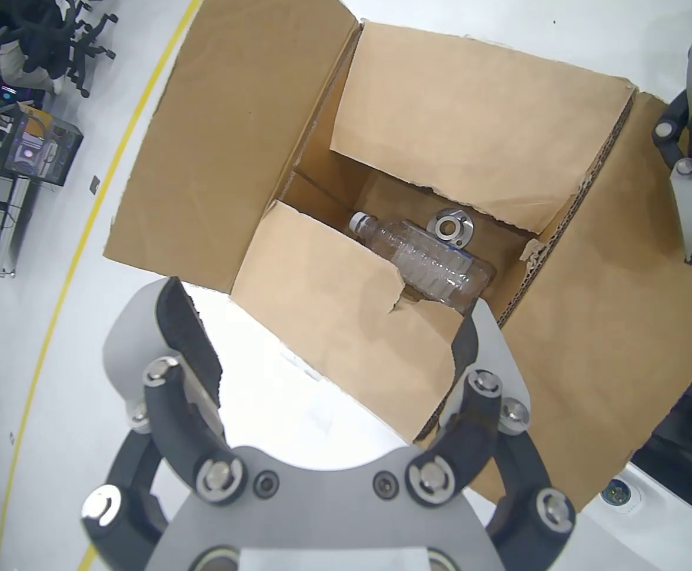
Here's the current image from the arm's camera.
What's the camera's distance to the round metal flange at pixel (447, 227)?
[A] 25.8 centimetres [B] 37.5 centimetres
B
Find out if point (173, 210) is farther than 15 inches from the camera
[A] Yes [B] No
B
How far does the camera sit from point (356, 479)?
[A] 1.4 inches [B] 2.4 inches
B
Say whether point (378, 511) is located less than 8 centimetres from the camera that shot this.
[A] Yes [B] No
A
